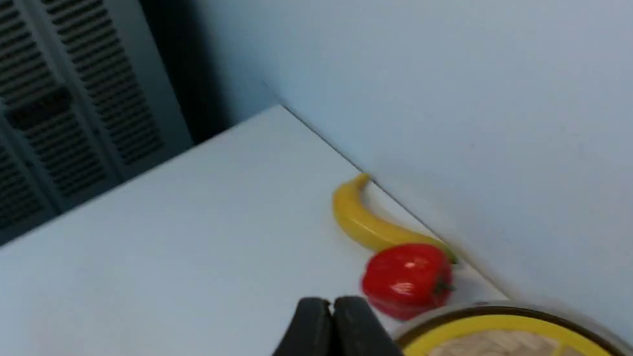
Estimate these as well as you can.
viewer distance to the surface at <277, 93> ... 35.2 in
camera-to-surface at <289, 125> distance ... 34.1 in
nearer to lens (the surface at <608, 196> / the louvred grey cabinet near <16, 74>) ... The surface at <608, 196>
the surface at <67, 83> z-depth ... 34.4 in
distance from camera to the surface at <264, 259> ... 27.3 in
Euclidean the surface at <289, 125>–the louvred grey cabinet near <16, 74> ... 15.4 in
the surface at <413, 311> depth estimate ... 23.3 in
